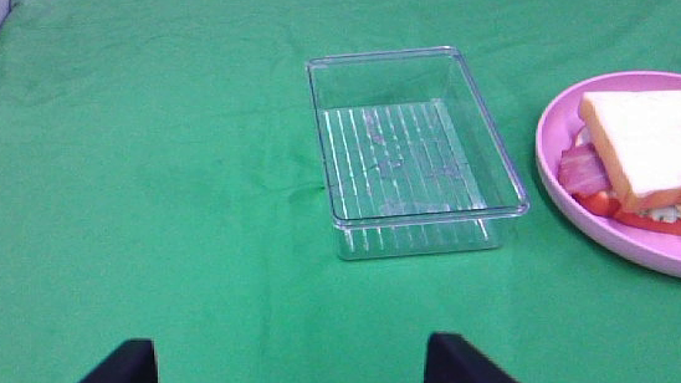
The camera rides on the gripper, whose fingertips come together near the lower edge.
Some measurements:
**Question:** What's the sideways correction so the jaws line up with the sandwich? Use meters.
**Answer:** Close to 0.24 meters to the right.

